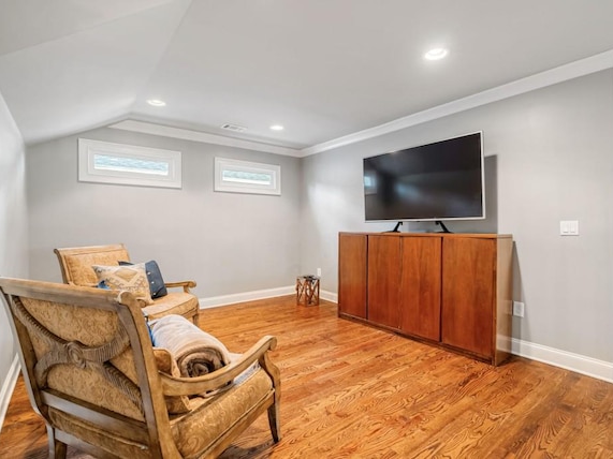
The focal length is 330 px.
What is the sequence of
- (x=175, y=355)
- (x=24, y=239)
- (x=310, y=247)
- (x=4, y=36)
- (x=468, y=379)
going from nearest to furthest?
(x=175, y=355) → (x=4, y=36) → (x=468, y=379) → (x=24, y=239) → (x=310, y=247)

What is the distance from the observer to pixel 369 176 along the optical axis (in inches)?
155

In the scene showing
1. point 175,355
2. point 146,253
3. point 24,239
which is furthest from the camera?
point 146,253

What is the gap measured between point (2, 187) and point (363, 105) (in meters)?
3.05

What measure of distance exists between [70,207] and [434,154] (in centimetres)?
391

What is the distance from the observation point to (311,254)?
5300 mm

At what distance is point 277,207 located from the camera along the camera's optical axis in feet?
17.3

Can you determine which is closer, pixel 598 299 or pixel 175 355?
pixel 175 355

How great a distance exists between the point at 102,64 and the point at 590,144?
140 inches

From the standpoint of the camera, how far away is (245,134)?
14.9ft

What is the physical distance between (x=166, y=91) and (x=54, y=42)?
148 centimetres

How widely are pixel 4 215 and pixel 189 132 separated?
2544 millimetres

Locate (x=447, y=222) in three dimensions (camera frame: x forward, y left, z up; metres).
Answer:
(3.44, -1.48, 0.07)

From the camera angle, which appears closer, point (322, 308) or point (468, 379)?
point (468, 379)

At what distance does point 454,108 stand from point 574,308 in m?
2.11

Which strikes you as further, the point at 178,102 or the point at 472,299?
the point at 178,102

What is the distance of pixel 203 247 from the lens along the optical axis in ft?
14.8

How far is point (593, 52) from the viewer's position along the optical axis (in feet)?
7.73

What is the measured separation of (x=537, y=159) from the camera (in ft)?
9.19

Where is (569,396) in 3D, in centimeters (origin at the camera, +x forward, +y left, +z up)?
(221, -178, -113)

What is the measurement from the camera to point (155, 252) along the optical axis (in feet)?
13.5

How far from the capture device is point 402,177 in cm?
355

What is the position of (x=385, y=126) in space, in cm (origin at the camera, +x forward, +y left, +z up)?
(407, -99, 129)
